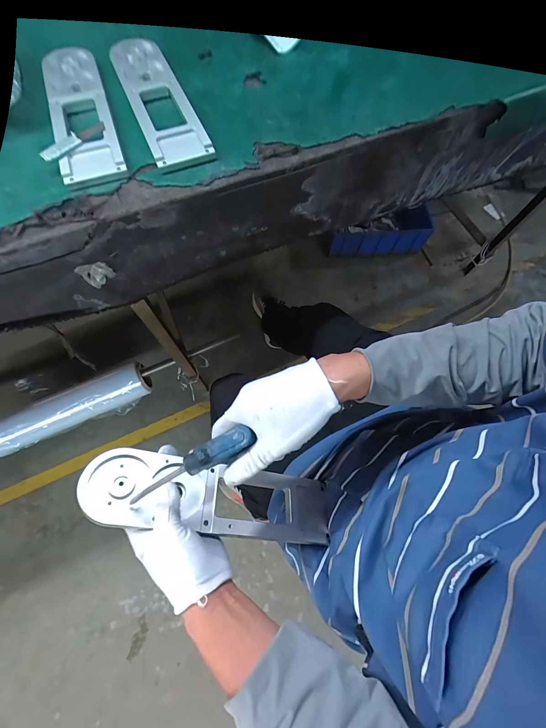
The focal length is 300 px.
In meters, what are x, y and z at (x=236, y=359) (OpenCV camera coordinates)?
(-0.132, -0.016, 1.072)

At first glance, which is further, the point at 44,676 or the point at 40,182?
the point at 44,676

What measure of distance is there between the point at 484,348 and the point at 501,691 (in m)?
0.25

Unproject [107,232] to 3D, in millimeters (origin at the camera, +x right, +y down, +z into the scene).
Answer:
(-209, -166, 376)

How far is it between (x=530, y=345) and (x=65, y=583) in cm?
118.3

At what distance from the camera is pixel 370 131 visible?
17.06 inches

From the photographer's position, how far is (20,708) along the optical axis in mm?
730

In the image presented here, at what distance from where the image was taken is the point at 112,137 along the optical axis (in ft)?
1.27

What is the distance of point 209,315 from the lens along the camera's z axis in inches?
44.81

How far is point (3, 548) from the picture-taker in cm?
83.5

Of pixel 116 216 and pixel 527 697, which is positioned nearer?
pixel 527 697

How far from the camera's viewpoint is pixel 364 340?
59.1cm

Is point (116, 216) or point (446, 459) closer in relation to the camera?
point (446, 459)

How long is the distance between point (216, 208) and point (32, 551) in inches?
41.65

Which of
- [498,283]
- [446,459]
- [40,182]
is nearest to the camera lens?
[446,459]

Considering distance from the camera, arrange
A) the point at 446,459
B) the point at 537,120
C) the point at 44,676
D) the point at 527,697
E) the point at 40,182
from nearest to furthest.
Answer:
1. the point at 527,697
2. the point at 446,459
3. the point at 40,182
4. the point at 537,120
5. the point at 44,676

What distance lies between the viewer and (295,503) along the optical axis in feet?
1.31

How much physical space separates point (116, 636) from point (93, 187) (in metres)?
1.07

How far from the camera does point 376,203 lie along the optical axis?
54.8 centimetres

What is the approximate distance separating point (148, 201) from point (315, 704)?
536 mm

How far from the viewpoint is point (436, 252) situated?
1162 millimetres

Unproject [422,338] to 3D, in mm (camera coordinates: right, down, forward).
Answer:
(150, -25, 300)

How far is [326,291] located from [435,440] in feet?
2.94
